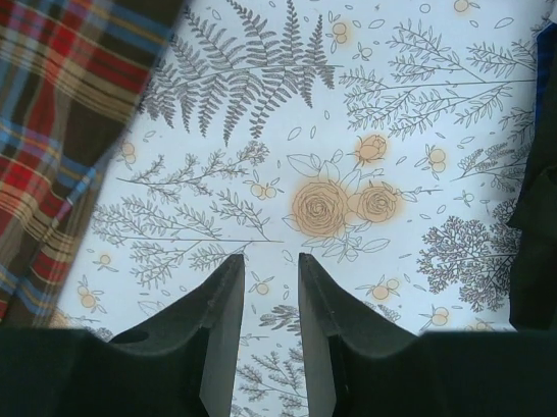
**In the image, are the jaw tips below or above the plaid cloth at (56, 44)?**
below

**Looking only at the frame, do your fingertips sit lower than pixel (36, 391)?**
no

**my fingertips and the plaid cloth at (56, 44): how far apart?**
24.9 cm

